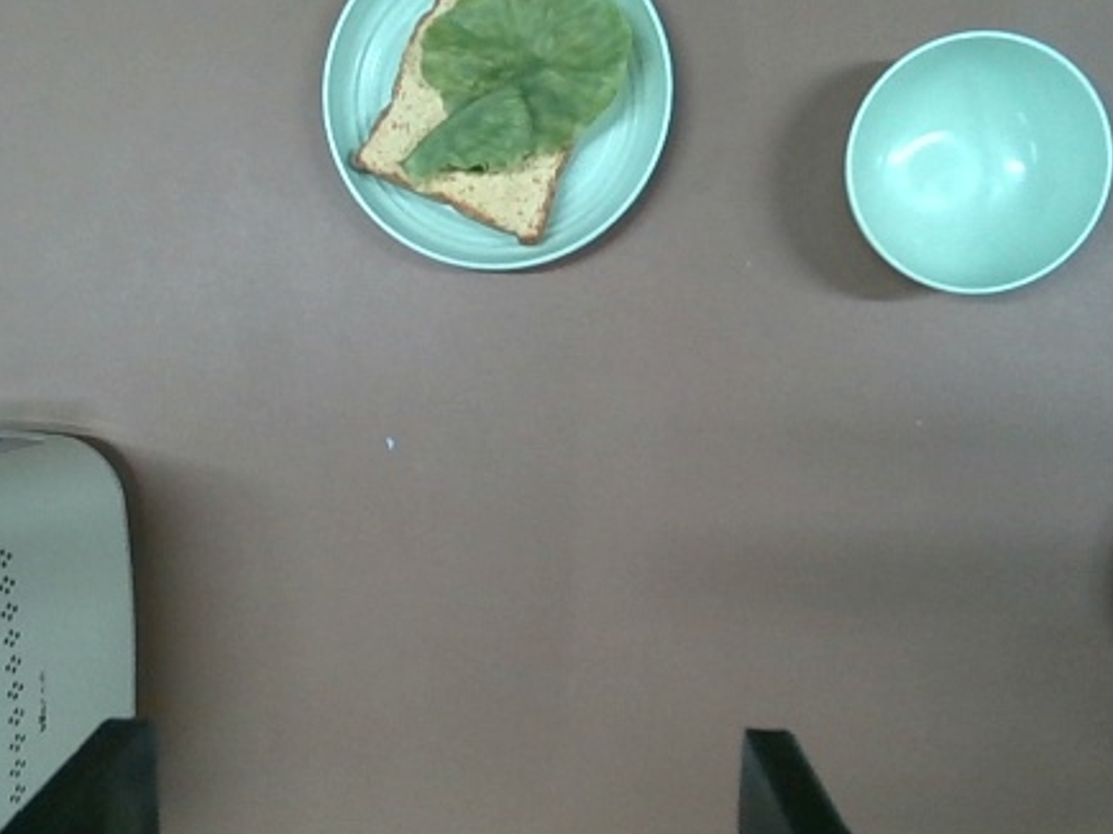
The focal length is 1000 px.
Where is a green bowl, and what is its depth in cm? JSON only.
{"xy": [978, 152], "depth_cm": 54.7}
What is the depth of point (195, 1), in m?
0.590
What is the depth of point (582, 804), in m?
0.605
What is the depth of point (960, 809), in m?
0.586
